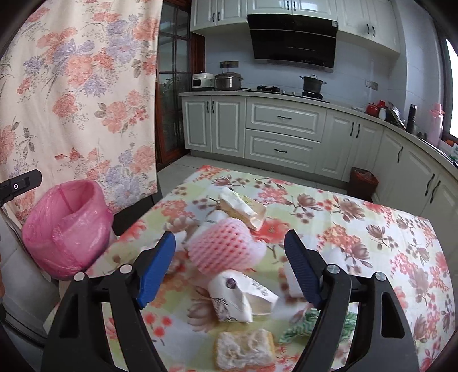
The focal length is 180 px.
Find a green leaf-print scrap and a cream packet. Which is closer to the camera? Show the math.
Green leaf-print scrap: pixel (309, 323), depth ~ 14.8 cm
Cream packet: pixel (240, 207), depth ~ 30.7 cm
Compare the depths: 14.8 < 30.7
Closer: green leaf-print scrap
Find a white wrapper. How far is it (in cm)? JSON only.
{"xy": [240, 298], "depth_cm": 17.0}
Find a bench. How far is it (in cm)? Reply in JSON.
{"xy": [372, 229], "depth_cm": 30.0}
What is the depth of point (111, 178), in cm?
52.9
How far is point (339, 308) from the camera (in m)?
0.045
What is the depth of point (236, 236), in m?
0.202
